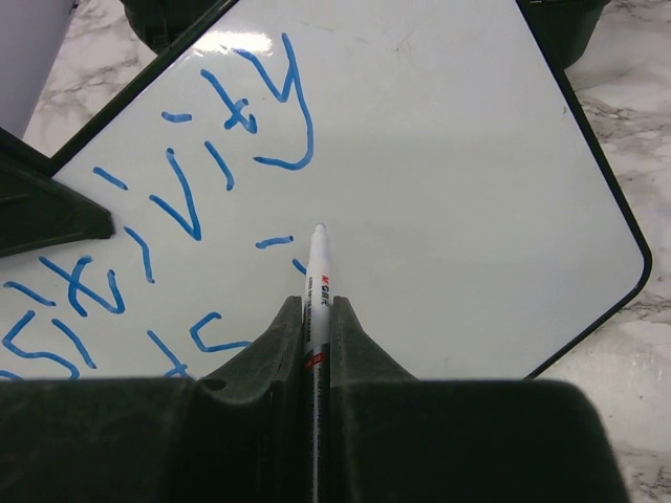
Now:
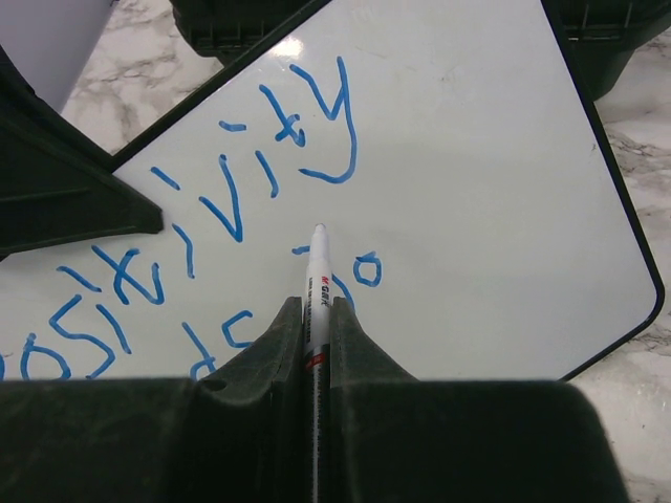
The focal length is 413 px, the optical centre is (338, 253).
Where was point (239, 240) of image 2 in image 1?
[198, 238]
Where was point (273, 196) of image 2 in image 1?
[229, 189]
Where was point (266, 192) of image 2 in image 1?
[221, 185]
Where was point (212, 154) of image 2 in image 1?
[158, 148]
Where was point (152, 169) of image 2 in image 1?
[95, 169]
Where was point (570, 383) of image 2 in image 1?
[564, 359]
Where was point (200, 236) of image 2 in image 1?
[156, 237]
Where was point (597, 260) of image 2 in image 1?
[579, 229]
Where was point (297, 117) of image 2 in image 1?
[245, 102]
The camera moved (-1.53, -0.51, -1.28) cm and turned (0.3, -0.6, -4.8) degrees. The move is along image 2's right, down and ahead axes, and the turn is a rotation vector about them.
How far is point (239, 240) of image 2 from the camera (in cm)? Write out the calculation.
Match in image 1: (198, 238)
Lens distortion: small
Corrected for the turn = (198, 238) rotated by (-0.3, 0.6, 4.8) degrees = (204, 229)
Parallax in x = 204 - 239 = -35 px
Pixels from centre = 204 - 338 = -134 px
Depth = (focal length · move right - pixels from centre · move ahead) / parallax = (413 · (-1.53) - (-134) · (-1.28)) / (-35) = (-631.89 - 171.52) / (-35) = -803.41 / (-35) = 23.0 cm
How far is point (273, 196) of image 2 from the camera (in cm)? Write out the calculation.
Match in image 1: (229, 189)
Lens distortion: small
Corrected for the turn = (229, 189) rotated by (-0.3, 0.6, 4.8) degrees = (239, 183)
Parallax in x = 239 - 273 = -34 px
Pixels from centre = 239 - 338 = -99 px
Depth = (focal length · move right - pixels from centre · move ahead) / parallax = (413 · (-1.53) - (-99) · (-1.28)) / (-34) = (-631.89 - 126.72) / (-34) = -758.61 / (-34) = 22.3 cm
